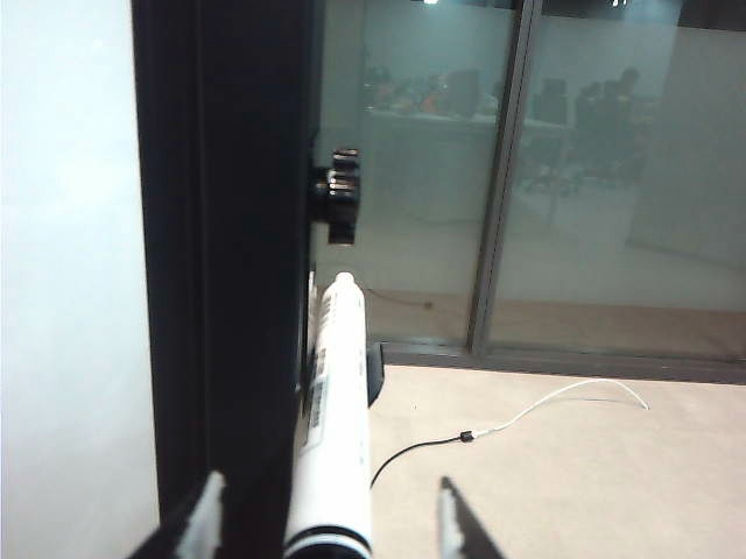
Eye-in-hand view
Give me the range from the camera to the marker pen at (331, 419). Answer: 11.4cm.
